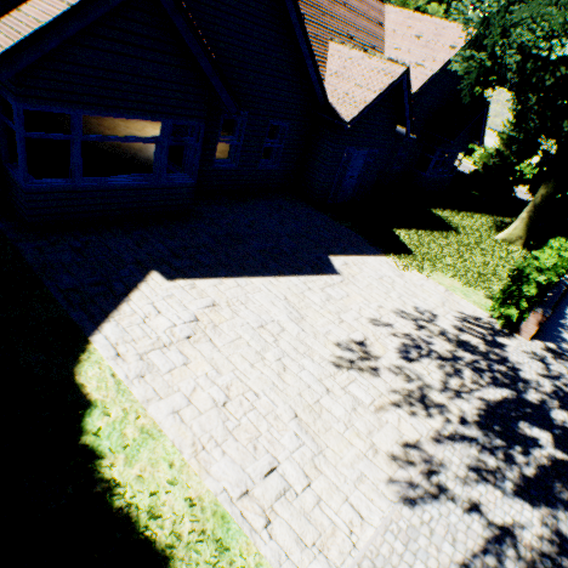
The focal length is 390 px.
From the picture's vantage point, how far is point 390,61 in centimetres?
1461

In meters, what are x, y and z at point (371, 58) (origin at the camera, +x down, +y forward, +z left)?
(-8.32, 14.94, -3.29)

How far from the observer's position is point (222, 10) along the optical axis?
34.0ft

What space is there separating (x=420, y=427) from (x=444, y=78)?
19.4 metres

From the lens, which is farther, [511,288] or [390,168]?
[390,168]

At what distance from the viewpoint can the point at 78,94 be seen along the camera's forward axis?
8.00 m

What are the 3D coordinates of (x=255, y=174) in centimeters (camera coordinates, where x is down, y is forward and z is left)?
(-387, 1422, 101)

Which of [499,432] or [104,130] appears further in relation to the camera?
[104,130]

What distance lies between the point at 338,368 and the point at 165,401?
3.35 m

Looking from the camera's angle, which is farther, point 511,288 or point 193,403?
point 511,288

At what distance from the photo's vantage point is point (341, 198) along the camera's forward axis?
17.1 metres

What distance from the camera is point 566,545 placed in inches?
213

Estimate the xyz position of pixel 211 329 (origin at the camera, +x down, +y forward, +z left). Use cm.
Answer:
(91, 755, 140)

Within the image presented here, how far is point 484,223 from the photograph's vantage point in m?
21.0

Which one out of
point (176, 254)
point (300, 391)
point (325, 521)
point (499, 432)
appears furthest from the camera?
point (176, 254)

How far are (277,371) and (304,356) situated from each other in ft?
2.62

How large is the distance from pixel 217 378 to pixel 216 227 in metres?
5.89

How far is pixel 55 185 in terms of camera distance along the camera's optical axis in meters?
8.54

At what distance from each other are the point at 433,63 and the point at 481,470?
726 inches

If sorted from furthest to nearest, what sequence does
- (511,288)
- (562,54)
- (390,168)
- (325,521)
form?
(390,168), (562,54), (511,288), (325,521)

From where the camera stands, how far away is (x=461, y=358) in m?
9.12

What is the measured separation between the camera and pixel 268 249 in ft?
36.6

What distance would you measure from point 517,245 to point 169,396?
19.1 m
